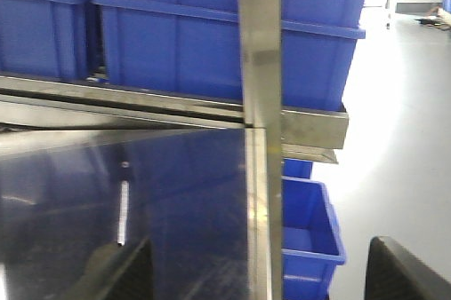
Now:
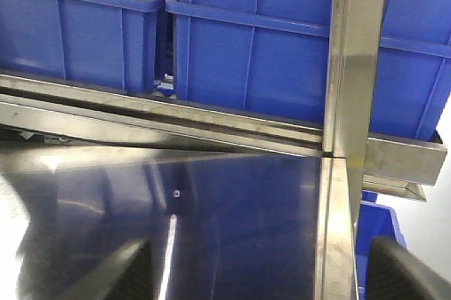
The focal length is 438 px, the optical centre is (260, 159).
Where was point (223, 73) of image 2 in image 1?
[151, 58]
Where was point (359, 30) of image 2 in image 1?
[264, 14]
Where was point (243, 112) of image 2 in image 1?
[171, 93]
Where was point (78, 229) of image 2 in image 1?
[22, 197]
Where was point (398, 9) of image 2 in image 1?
out of view
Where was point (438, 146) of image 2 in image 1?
[342, 114]
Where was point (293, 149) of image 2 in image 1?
[219, 124]
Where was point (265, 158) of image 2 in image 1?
[195, 132]
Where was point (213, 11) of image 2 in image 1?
[136, 1]
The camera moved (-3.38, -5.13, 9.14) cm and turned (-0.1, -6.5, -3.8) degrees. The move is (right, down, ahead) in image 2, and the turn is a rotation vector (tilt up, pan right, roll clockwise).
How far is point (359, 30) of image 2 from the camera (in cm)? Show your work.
Same point in image 1: (264, 14)
Lens distortion: small
Without the rotation = (264, 14) rotated by (0.1, 6.5, 3.8) degrees = (324, 14)
Disparity in x = 324 - 359 = -35 px
Pixels from centre = 324 - 260 = 64 px
Depth = (focal length * move right - pixels from centre * move ahead) / disparity = (438 * (-3.38) - 64 * 9.14) / (-35) = (-1480.44 - 584.96) / (-35) = -2065.4 / (-35) = 59.0 cm
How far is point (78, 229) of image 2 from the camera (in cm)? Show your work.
Same point in image 1: (22, 197)
Lens distortion: small
Without the rotation = (22, 197) rotated by (0.1, 6.5, 3.8) degrees = (81, 181)
Disparity in y = 181 - 229 = -48 px
Pixels from centre = 181 - 159 = 22 px
Depth = (focal length * move down - pixels from centre * move ahead) / disparity = (438 * (-5.13) - 22 * 9.14) / (-48) = (-2246.94 - 201.08) / (-48) = -2448.02 / (-48) = 51.0 cm
